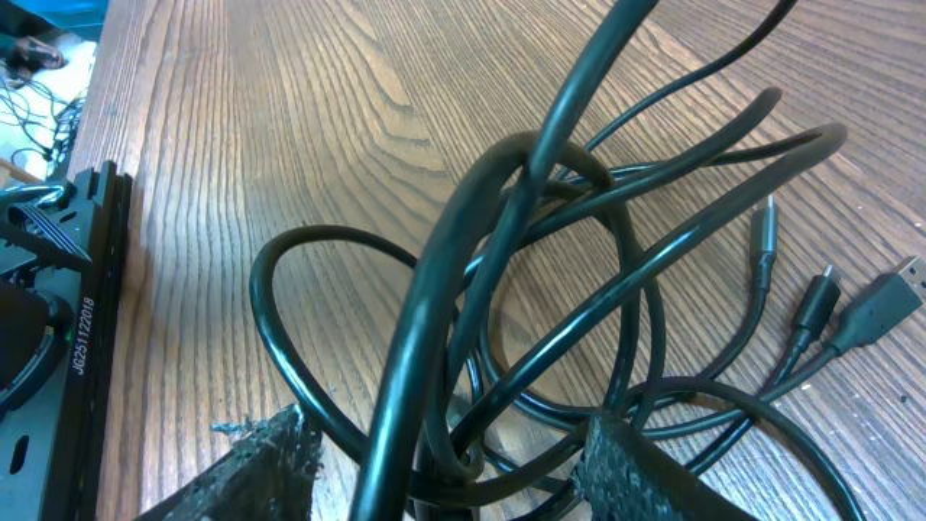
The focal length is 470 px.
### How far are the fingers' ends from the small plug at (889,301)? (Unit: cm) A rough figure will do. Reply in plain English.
Distance from the fingertips to the small plug at (889,301): 17 centimetres.

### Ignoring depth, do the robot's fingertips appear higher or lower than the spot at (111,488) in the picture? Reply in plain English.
The robot's fingertips are higher in the picture.

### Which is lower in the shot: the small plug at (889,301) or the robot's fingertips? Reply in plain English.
In the shot, the robot's fingertips appear lower than the small plug at (889,301).

